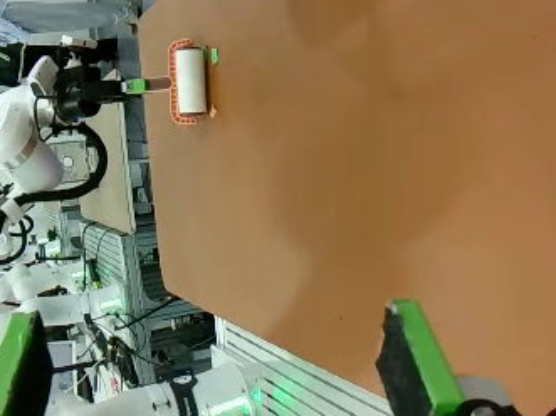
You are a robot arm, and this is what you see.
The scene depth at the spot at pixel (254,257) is 36.5 inches.
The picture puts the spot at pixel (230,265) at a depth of 40.2 inches.
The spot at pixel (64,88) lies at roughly 40.2 inches from the camera.
